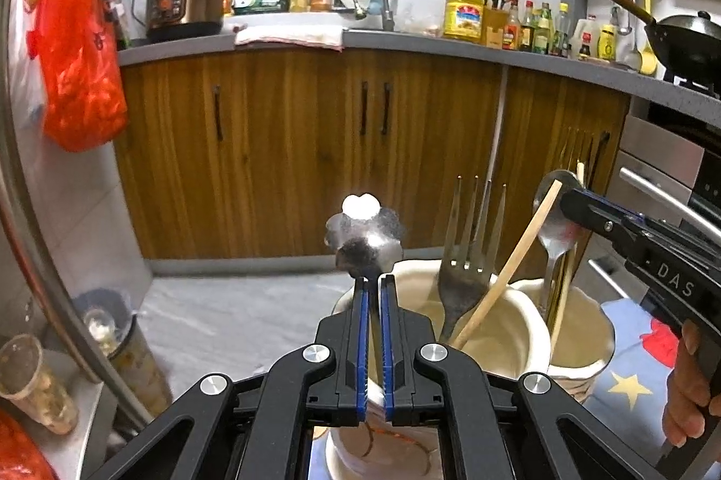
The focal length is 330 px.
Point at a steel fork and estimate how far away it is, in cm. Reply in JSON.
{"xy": [464, 273], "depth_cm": 13.8}
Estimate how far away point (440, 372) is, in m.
0.071
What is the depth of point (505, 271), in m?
0.132
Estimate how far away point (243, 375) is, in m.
0.741
